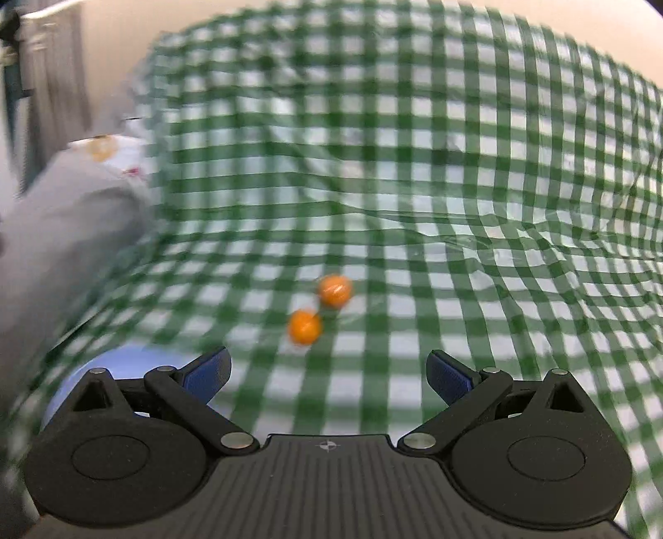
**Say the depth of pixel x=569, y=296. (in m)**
Roughly 0.358 m.

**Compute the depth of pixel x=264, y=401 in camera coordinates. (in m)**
Depth: 0.278 m.

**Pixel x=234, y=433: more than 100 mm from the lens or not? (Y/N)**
N.

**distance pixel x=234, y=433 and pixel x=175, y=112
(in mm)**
Approximately 610 mm.

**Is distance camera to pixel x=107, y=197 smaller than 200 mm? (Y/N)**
N.

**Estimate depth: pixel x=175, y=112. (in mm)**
It's roughly 477 mm from the lens.

